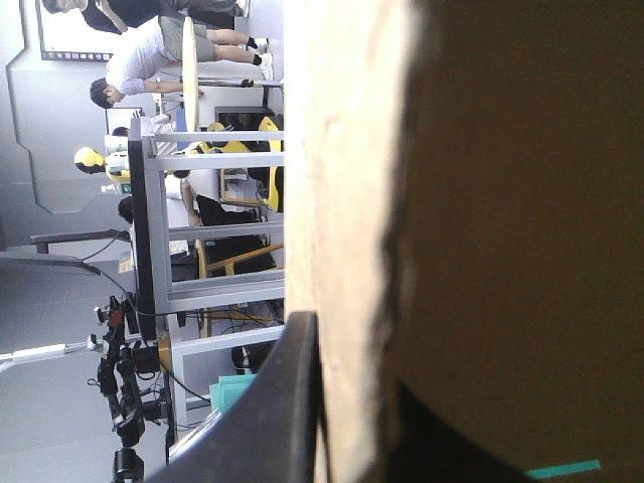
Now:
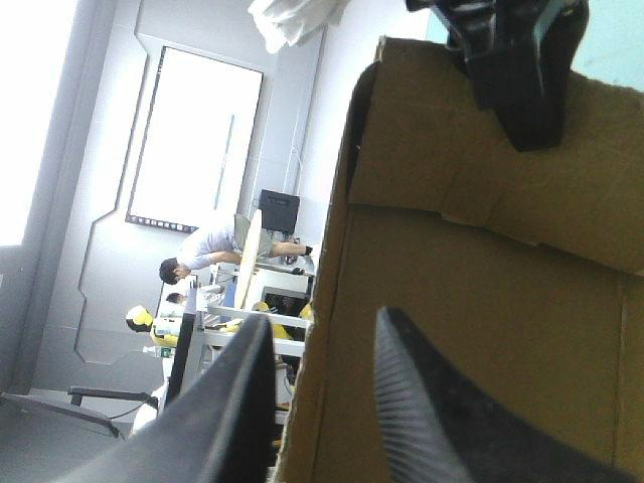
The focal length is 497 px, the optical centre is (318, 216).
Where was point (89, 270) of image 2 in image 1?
[21, 121]
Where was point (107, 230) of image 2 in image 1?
[26, 74]
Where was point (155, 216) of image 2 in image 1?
[74, 49]
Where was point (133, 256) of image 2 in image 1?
[64, 97]
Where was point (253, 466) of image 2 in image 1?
on the gripper
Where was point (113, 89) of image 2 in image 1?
out of view
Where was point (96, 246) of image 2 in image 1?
[19, 93]
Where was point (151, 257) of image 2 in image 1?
[84, 95]
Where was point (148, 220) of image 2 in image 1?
[68, 54]
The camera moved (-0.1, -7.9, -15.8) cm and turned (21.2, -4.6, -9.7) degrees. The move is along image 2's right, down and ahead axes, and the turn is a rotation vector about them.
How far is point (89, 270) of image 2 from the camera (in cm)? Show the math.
Match in image 1: (21, 121)
Lens distortion: small
Corrected for the turn = (21, 121) rotated by (-21.2, 4.6, 9.7) degrees = (81, 263)
Shift in x = 81 - 89 = -8 px, too small to triangulate
Depth: about 588.3 cm
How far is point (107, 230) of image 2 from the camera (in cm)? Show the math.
Match in image 1: (26, 74)
Lens distortion: small
Corrected for the turn = (26, 74) rotated by (-21.2, 4.6, 9.7) degrees = (100, 223)
Shift in x = 100 - 107 = -7 px, too small to triangulate
Depth: about 587.1 cm
